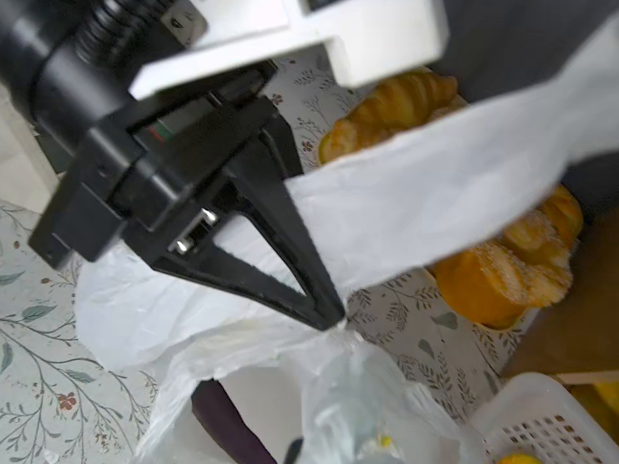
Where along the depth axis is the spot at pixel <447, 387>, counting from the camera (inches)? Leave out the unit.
18.4
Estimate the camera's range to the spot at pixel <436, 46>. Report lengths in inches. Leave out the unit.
4.2
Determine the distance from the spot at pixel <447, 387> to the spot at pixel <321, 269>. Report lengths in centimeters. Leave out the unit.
36.4
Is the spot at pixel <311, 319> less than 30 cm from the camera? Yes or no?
Yes.
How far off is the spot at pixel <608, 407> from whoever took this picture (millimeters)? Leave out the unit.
442
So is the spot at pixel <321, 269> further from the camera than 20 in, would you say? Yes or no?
No.
